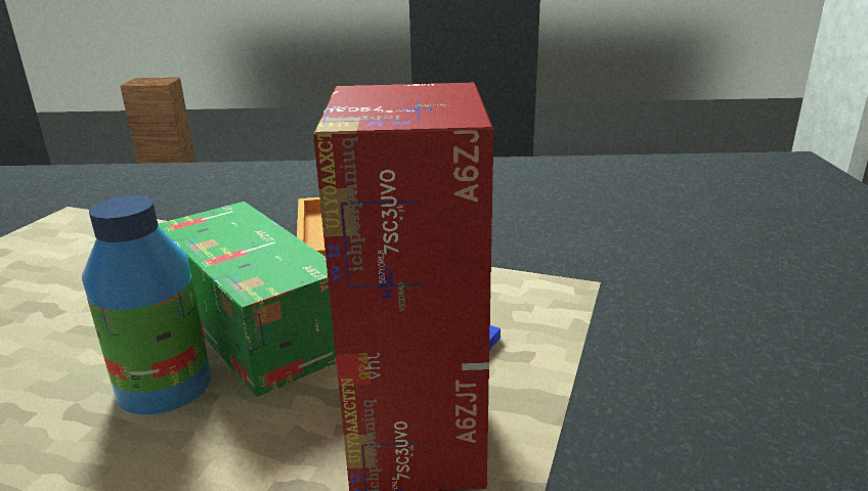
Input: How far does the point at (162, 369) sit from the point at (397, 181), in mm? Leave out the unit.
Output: 192
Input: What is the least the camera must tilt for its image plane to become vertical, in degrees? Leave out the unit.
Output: 26
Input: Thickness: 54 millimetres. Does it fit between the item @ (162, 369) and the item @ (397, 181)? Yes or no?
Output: Yes
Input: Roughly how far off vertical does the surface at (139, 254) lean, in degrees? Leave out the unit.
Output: 30
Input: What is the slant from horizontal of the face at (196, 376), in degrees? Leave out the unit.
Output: 89
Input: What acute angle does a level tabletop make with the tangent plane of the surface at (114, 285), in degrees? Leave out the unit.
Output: 62
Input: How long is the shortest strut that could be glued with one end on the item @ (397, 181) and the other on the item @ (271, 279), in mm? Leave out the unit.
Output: 33
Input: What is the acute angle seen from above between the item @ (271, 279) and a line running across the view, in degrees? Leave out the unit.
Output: 52
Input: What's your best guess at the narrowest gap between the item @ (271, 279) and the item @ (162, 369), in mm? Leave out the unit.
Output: 10
